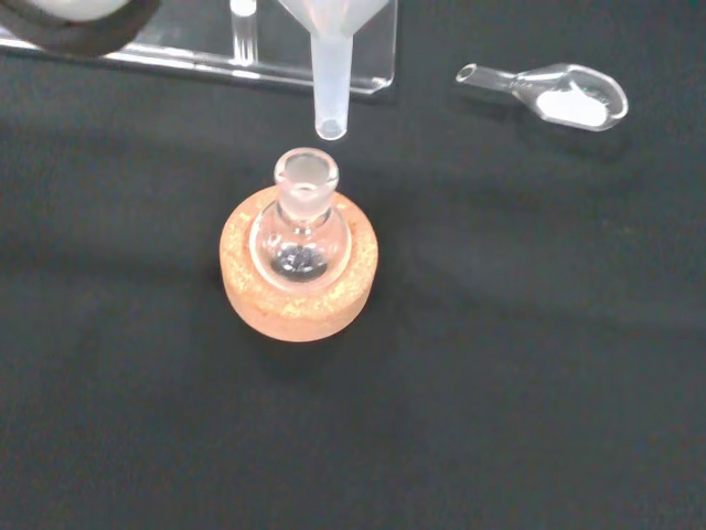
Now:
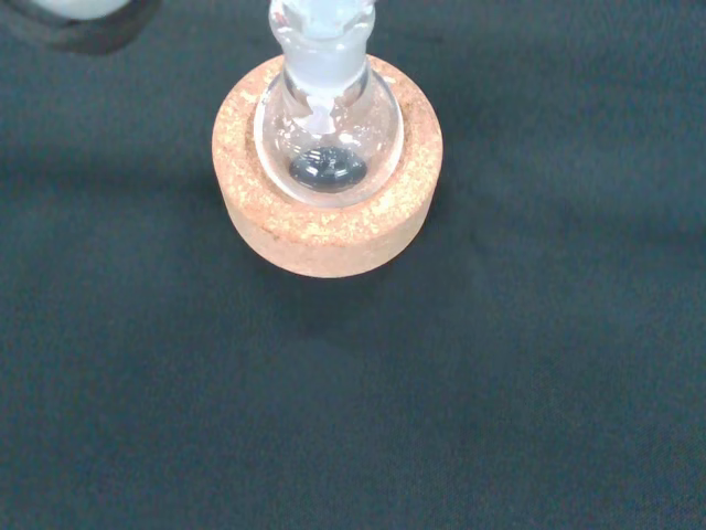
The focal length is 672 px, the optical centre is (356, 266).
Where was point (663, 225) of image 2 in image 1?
[532, 306]
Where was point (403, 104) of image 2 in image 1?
[351, 224]
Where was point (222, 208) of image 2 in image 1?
[222, 293]
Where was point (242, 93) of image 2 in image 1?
[240, 214]
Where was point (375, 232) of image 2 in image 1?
[331, 311]
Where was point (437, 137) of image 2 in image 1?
[374, 246]
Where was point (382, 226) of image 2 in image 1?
[336, 307]
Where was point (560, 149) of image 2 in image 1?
[462, 252]
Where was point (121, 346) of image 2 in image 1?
[150, 392]
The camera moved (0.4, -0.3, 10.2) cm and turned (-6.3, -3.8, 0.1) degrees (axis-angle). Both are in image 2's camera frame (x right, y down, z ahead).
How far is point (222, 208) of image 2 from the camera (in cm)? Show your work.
In image 1: (222, 293)
Lens distortion: small
Without the rotation = (222, 293) rotated by (6.3, 3.8, -0.1) degrees = (268, 219)
Disparity in x = 268 - 222 = 46 px
Pixels from centre = 268 - 356 = -88 px
Depth = (focal length · move right - pixels from centre · move ahead) / disparity = (672 · 0.4 - (-88) · 10.2) / 46 = (268.8 - (-897.6)) / 46 = 1166.4 / 46 = 25.4 cm
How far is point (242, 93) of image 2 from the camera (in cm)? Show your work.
In image 1: (240, 214)
Lens distortion: small
Without the rotation = (240, 214) rotated by (6.3, 3.8, -0.1) degrees = (284, 140)
Disparity in y = 140 - 93 = 47 px
Pixels from centre = 140 - 266 = -126 px
Depth = (focal length · move down - pixels from centre · move ahead) / disparity = (672 · (-0.3) - (-126) · 10.2) / 47 = (-201.6 - (-1285.2)) / 47 = 1083.6 / 47 = 23.1 cm
